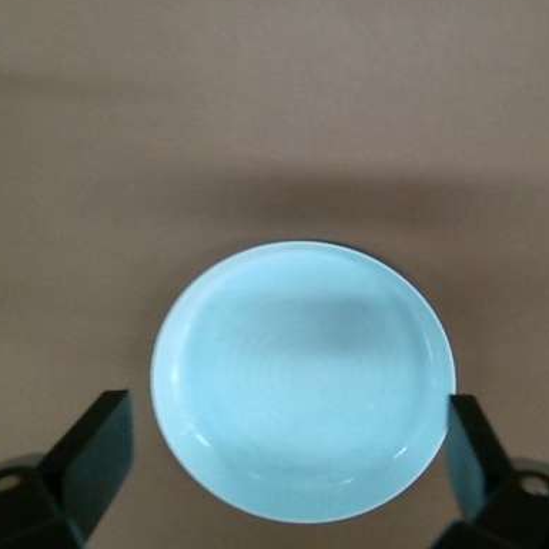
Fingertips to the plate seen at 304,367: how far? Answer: 18.2 centimetres
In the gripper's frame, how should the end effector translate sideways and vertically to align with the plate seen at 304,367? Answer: left by 0.4 centimetres, then down by 5.9 centimetres
